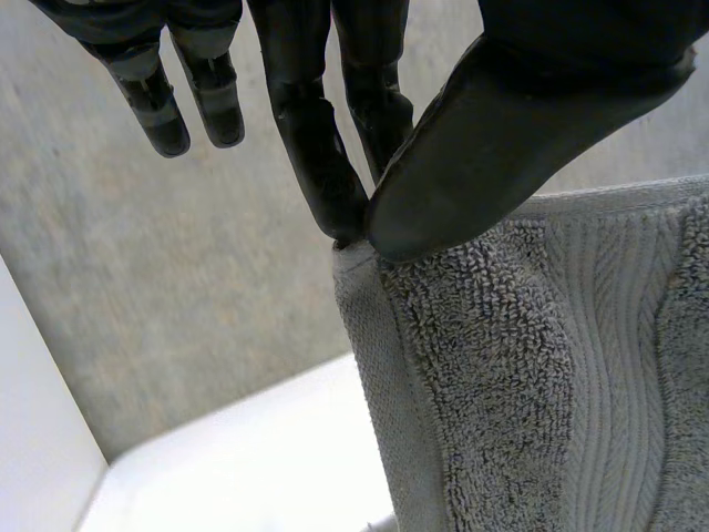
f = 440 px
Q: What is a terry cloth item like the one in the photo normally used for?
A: Drying things
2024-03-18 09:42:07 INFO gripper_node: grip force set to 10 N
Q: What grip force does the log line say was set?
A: The log line says the grip force was set to 10 N.
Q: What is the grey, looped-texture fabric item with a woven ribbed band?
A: A towel
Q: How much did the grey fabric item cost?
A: Can't tell from the photo
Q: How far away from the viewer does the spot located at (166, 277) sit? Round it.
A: approximately 70 cm
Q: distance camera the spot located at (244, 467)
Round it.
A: approximately 53 cm
